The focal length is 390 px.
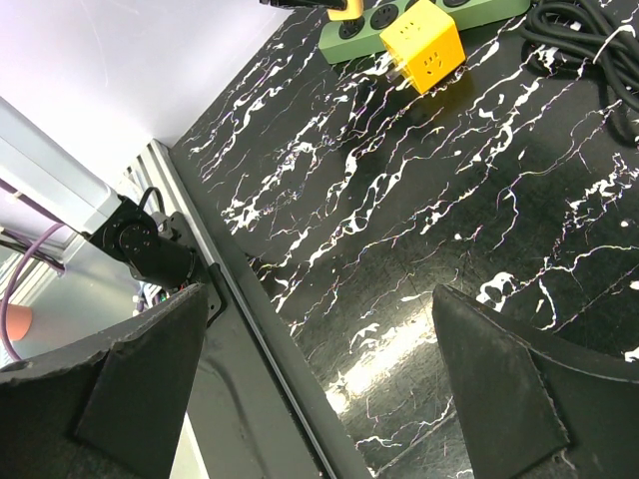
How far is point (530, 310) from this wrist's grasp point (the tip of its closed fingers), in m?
0.238

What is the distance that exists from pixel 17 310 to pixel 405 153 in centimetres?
74.1

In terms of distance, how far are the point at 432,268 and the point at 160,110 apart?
22.59 inches

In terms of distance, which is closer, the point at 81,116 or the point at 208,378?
the point at 208,378

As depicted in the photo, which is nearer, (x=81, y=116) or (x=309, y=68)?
(x=309, y=68)

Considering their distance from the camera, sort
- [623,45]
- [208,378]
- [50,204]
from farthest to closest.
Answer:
[208,378] → [50,204] → [623,45]

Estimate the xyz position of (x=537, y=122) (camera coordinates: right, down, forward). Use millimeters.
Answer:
(200, -113, 361)

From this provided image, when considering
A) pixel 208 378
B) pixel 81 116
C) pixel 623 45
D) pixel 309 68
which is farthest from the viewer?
pixel 81 116

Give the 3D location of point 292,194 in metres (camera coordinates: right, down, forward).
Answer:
(-0.039, -0.062, 0.491)

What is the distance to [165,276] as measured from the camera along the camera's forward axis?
49.1cm

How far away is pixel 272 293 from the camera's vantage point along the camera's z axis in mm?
456

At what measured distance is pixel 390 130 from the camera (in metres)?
0.445

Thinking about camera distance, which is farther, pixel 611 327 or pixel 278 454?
pixel 278 454

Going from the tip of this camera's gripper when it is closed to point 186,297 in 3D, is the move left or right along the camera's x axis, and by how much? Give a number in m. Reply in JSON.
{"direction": "left", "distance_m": 0.044}

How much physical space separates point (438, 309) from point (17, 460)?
0.405 ft

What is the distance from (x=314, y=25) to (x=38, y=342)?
70.9cm

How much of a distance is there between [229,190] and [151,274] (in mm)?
160

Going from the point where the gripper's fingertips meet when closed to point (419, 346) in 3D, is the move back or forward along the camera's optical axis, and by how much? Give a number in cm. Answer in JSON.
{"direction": "forward", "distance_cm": 20.0}

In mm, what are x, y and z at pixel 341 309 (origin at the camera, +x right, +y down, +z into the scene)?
(19, 68, 402)

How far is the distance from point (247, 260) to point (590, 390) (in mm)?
455

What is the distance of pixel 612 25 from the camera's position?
334 millimetres

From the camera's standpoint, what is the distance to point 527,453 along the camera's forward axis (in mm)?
81

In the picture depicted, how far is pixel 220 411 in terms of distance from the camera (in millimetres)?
433

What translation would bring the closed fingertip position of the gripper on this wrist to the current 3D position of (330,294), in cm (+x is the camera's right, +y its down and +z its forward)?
(1.0, 3.5, 26.5)

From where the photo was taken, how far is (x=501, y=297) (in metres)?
0.327

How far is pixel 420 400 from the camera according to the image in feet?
1.094

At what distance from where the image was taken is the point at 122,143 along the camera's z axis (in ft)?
2.297
